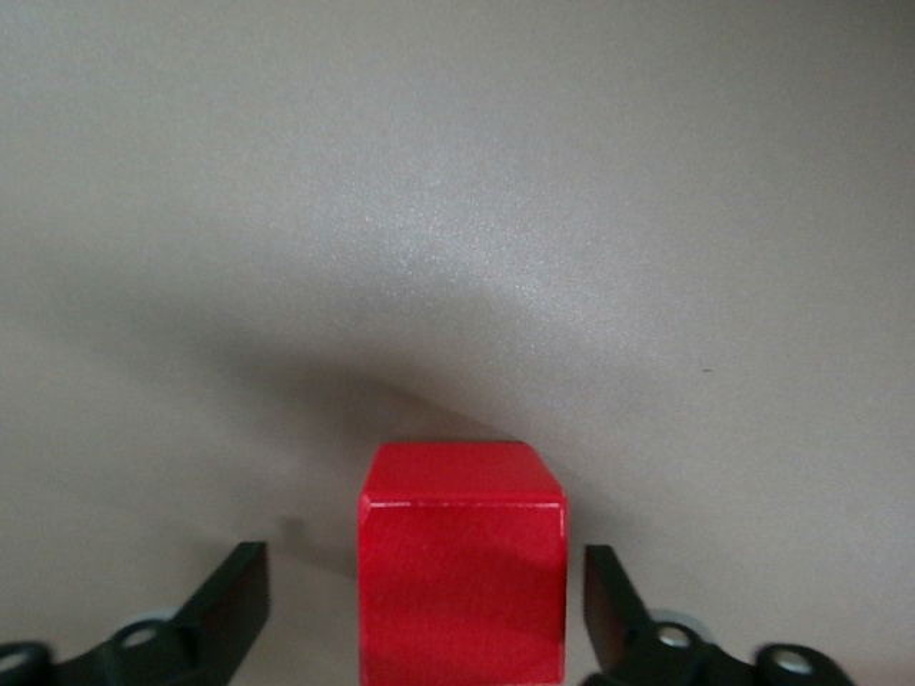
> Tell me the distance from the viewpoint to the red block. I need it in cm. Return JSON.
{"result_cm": 12.7}
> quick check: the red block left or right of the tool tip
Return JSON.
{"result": "right"}
